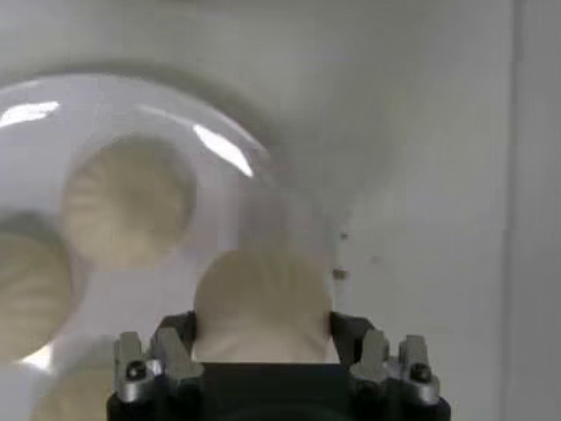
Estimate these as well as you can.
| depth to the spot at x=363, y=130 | 39 centimetres. |
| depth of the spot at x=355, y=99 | 39 centimetres. |
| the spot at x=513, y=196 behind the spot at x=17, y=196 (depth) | 10 centimetres. |
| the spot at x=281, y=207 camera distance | 36 centimetres. |
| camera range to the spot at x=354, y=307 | 38 centimetres. |
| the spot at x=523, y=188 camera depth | 38 centimetres. |
